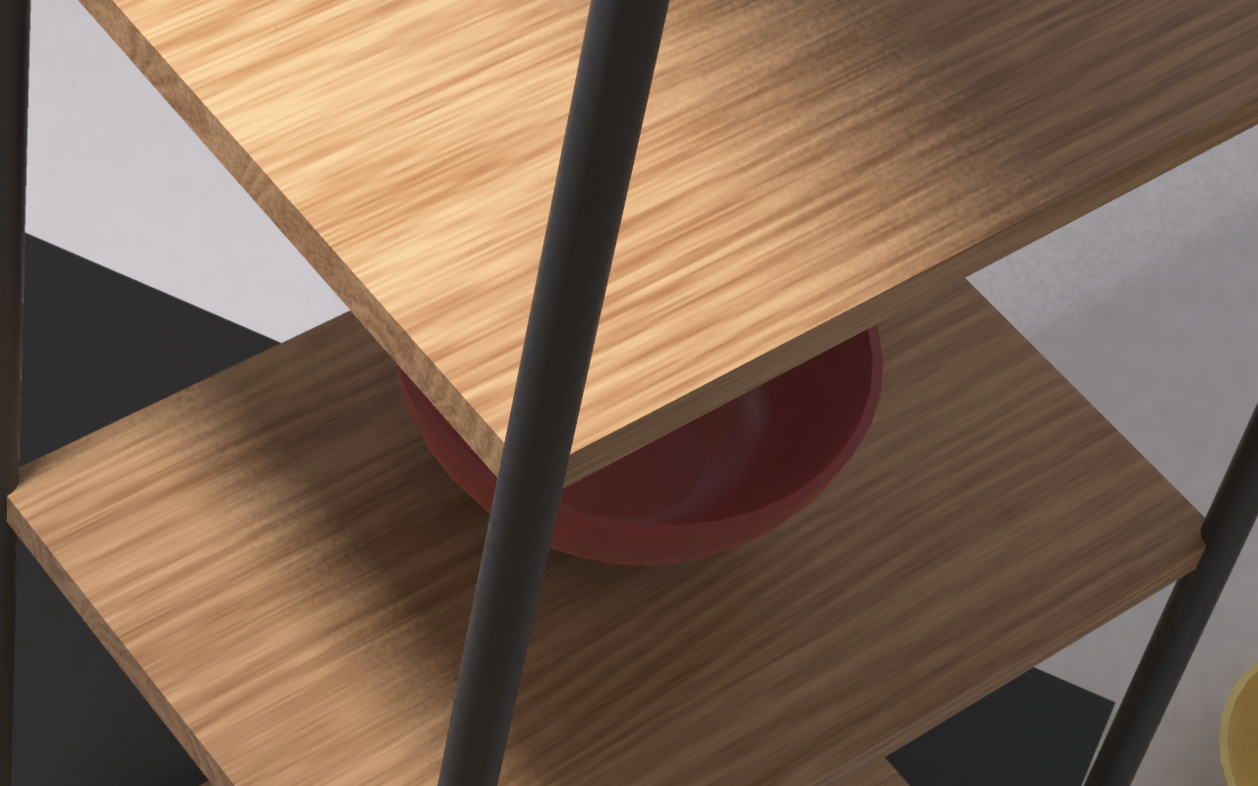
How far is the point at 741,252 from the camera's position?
769 millimetres

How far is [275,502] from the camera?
99.2 centimetres

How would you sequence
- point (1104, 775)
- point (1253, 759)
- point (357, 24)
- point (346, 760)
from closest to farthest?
1. point (357, 24)
2. point (346, 760)
3. point (1104, 775)
4. point (1253, 759)

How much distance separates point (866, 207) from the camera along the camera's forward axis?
78.3cm

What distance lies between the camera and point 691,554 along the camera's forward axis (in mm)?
956

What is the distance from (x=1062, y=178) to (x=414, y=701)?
0.852ft

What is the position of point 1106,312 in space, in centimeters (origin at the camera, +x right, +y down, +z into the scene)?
(19.3, -3.2, 141.7)

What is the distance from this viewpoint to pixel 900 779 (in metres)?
1.241

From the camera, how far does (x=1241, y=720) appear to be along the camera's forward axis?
1265mm

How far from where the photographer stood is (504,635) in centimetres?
75.3

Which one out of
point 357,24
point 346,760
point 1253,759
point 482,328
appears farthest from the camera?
point 1253,759

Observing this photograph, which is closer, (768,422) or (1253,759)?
(768,422)

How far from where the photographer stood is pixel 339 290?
757 millimetres

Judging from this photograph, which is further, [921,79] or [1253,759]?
[1253,759]

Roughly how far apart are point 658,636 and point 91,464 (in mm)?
168

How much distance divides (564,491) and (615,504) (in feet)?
0.050

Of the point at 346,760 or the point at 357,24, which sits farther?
the point at 346,760

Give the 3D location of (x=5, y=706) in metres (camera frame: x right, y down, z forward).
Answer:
(-0.189, 0.095, 1.061)

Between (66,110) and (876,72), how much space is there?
0.656 m

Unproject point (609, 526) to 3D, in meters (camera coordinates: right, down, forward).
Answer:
(-0.005, 0.036, 0.936)

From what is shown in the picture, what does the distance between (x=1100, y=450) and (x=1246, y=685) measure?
242 mm

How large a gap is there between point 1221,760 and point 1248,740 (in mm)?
37

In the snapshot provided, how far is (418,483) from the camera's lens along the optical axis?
3.293 feet
